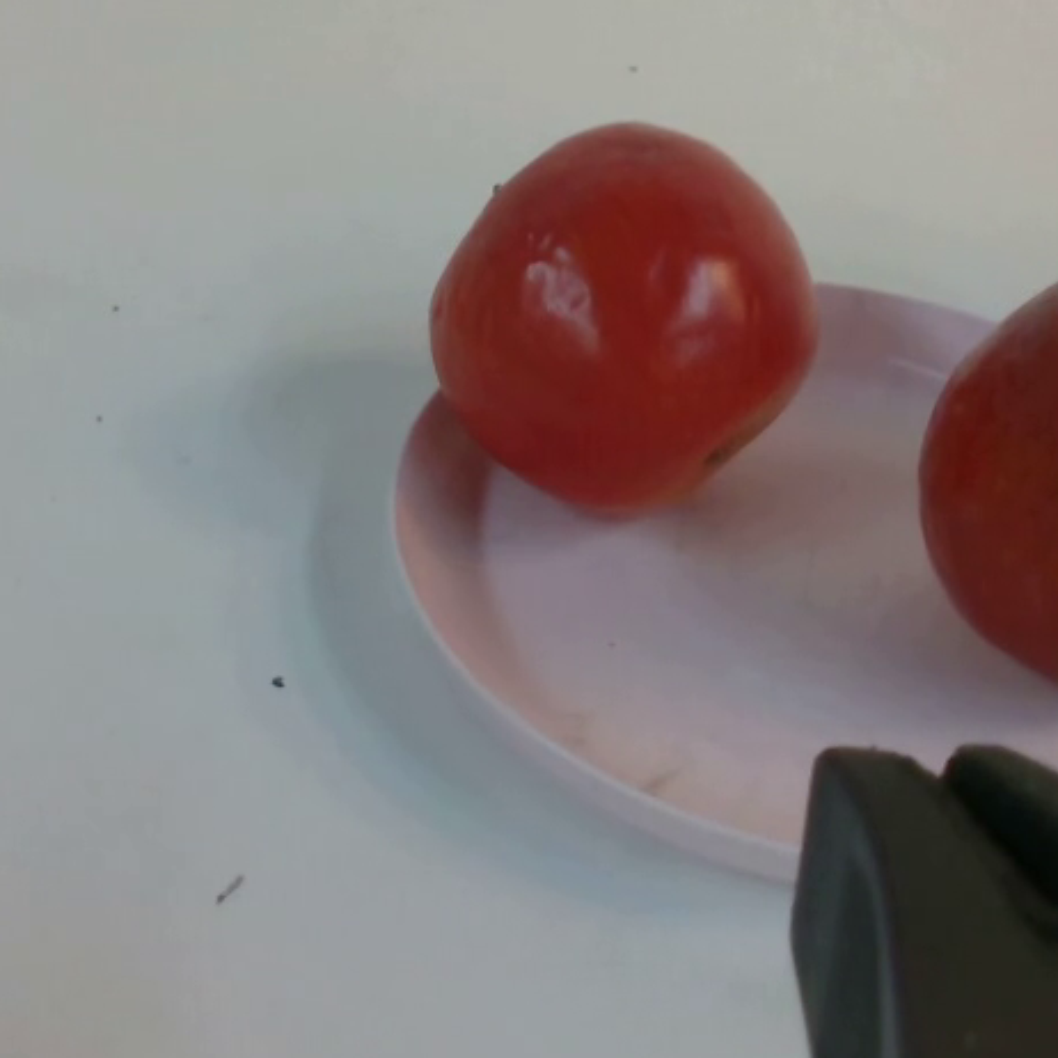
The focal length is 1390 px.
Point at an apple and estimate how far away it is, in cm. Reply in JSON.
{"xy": [624, 312], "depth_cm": 27.3}
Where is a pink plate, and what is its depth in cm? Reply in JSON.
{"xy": [649, 681], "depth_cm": 28.7}
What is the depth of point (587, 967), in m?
0.24
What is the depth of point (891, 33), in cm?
54.5
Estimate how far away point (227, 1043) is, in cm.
23.1
